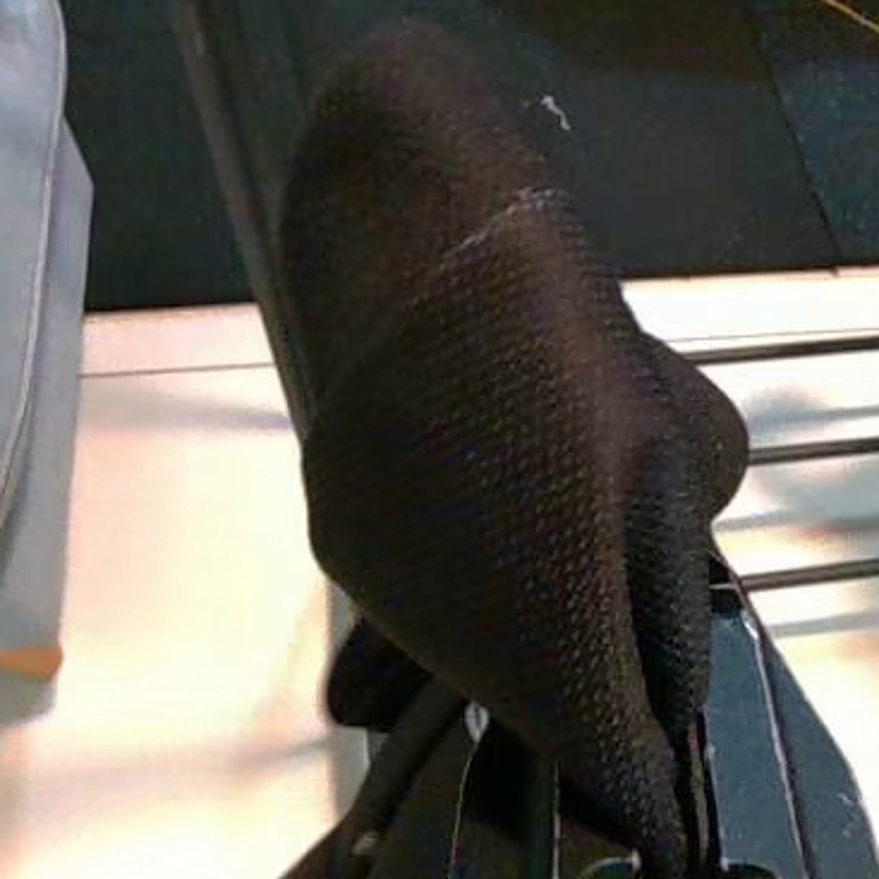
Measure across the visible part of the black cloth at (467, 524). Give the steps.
Actual span ≈ 3.6 cm
Endpoints: (314, 546), (736, 487)
Span in the image = √((736 − 314)² + (546 − 487)²) = 426 px
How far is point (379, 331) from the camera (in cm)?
7.3
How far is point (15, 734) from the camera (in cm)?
70.8
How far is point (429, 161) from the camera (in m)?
0.076
